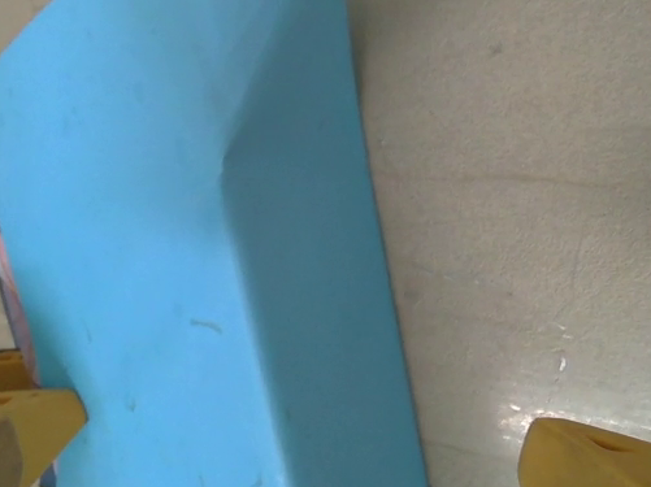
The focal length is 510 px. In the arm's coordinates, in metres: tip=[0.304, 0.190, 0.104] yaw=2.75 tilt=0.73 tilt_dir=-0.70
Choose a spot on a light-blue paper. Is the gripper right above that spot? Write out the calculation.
Light-blue paper: at (181, 175)
Spot straight below the gripper: (461, 305)
Offset right in the picture ~ -0.055 m
Offset up in the picture ~ 0.042 m
Picture right, in the arm's axes = (cos(yaw), sin(yaw)) = (cos(2.75), sin(2.75)) = (-0.924, 0.382)
Picture up, in the arm's axes = (-sin(yaw), cos(yaw)) = (-0.382, -0.924)
Move = offset right * picture right + offset up * picture up = -0.055 * (-0.924, 0.382) + 0.042 * (-0.382, -0.924) = (0.035, -0.060) m
New position = tip + move = (0.304, 0.190) + (0.035, -0.060) = (0.339, 0.130) m
Length of the move = sqrt(0.035**2 + (-0.060)**2) = 0.069 m
Lined up (within 0.02 m)? 0.069 >= 0.02, so no
